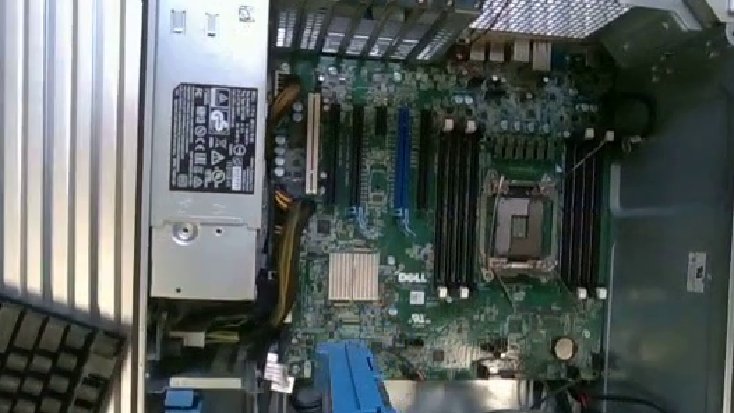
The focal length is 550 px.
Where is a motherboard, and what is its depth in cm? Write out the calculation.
Position in the image: (454, 175)
Edges: (441, 64), (441, 378)
Size in the image = 378 - 64 = 314 px
True size ≈ 28.8 cm
Distance from the camera = focal length * true size / size in the image = 550 * 28.8 / 314 = 50.4 cm
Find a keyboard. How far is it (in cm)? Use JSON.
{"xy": [35, 370], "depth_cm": 45.1}
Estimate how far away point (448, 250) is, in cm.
50.2
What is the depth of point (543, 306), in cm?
51.9
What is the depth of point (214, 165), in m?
0.329
